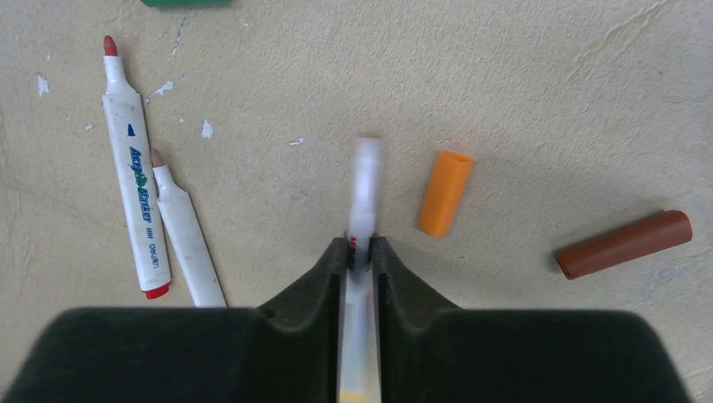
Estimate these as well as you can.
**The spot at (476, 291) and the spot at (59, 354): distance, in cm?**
Around 14 centimetres, point to point.

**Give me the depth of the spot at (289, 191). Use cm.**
It's roughly 15 centimetres from the lens.

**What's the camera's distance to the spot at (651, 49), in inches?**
4 inches.

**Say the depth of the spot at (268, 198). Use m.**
Around 0.15 metres.

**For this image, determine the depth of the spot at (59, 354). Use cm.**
It's roughly 3 centimetres from the lens.

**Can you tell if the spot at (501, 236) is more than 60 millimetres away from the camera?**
Yes

